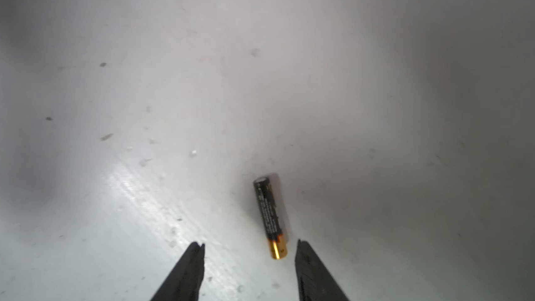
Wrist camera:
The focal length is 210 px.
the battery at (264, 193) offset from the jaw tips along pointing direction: 3.7 centimeters
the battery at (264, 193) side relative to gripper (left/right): right
